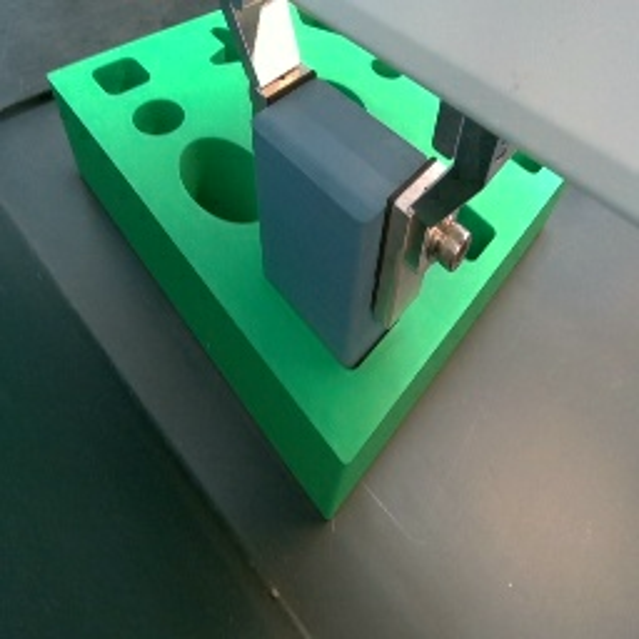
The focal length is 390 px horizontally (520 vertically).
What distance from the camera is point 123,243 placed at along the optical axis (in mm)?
230

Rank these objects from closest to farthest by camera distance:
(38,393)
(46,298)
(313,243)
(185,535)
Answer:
1. (313,243)
2. (185,535)
3. (38,393)
4. (46,298)

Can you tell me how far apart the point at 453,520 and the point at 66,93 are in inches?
10.11

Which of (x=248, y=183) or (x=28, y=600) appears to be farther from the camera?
(x=248, y=183)

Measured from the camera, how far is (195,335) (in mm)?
203

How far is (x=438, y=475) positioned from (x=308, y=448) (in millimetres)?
71

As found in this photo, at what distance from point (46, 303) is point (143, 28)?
0.678ft

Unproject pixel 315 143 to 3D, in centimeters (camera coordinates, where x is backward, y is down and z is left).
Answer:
(-12.0, -4.1, -0.1)

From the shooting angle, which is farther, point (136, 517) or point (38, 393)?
point (38, 393)

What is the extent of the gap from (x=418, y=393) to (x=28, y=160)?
0.268m

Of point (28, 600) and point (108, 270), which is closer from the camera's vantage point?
point (28, 600)

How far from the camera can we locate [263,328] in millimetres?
153

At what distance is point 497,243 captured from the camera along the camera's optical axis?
0.189 meters

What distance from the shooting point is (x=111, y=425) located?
0.178m

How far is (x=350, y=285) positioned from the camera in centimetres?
12.3

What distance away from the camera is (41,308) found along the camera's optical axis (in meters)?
0.203

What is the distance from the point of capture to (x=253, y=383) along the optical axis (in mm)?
166

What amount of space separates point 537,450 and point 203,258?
177 millimetres

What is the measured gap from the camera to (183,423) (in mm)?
182

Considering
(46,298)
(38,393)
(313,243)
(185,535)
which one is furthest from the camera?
(46,298)

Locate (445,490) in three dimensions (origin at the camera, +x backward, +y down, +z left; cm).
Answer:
(-18.1, 5.9, -6.2)

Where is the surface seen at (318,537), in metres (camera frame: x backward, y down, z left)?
(-0.165, 0.069, -0.003)

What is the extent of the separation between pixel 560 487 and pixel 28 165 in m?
0.340
